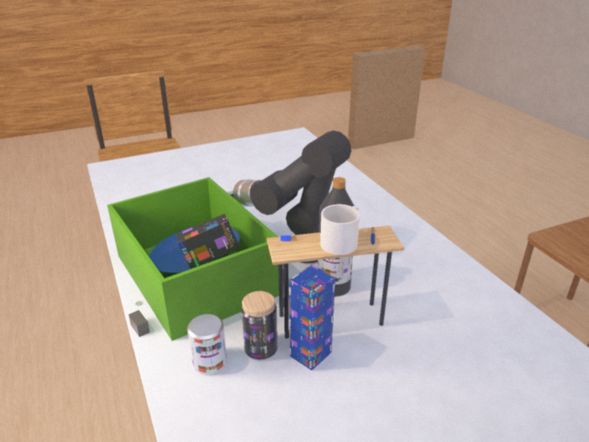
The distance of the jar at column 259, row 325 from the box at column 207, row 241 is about 264 millimetres.
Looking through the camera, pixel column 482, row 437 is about 953 millimetres away.
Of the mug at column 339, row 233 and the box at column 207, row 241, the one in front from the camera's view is the mug.
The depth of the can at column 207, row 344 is 1033 millimetres.
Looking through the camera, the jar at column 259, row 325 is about 1058 millimetres away.
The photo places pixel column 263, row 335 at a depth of 1075 millimetres.
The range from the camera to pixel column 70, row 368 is 2101 millimetres.
